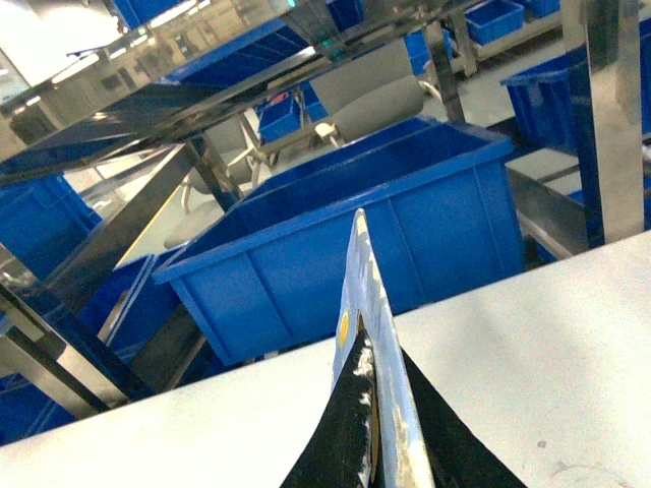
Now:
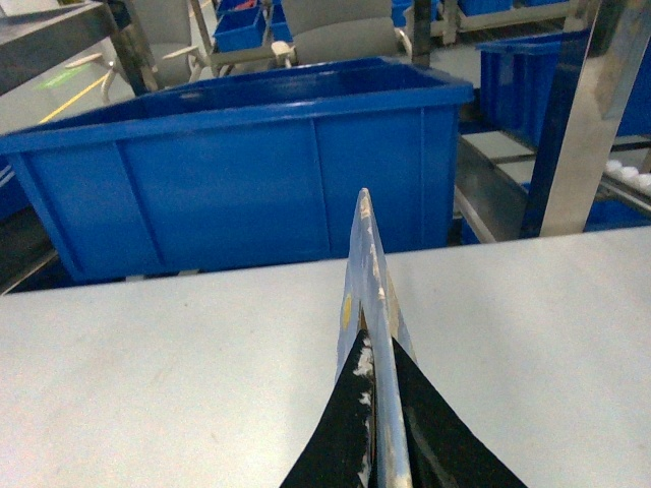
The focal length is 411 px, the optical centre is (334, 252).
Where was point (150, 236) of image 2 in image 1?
[279, 317]
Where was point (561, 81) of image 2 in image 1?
[582, 121]
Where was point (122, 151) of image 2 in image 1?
[250, 257]
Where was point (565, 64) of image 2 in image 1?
[580, 109]
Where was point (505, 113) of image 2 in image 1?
[545, 131]
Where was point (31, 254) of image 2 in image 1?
[180, 353]
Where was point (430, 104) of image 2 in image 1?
[479, 162]
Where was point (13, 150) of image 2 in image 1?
[175, 276]
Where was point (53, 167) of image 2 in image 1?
[202, 281]
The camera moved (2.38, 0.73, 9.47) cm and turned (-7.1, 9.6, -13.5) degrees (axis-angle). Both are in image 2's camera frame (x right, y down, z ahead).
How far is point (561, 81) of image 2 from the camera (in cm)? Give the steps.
In image 1: (582, 121)
Lens distortion: small
Corrected for the turn = (582, 121) rotated by (7.1, -9.6, 13.5) degrees = (531, 129)
Disparity in y = 129 - 81 = 48 px
Pixels from centre = 129 - 252 = -123 px
Depth = (focal length * move down - pixels from centre * move ahead) / disparity = (411 * 0.73 - (-123) * 9.47) / 48 = (300.03 - (-1164.81)) / 48 = 1464.84 / 48 = 30.5 cm
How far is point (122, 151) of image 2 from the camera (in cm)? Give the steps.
In image 1: (250, 257)
Lens distortion: small
Corrected for the turn = (250, 257) rotated by (7.1, -9.6, 13.5) degrees = (182, 176)
Disparity in x = 182 - 122 = 60 px
Pixels from centre = 182 - 334 = -152 px
Depth = (focal length * move right - pixels from centre * move ahead) / disparity = (411 * 2.38 - (-152) * 9.47) / 60 = (978.18 - (-1439.44)) / 60 = 2417.62 / 60 = 40.3 cm
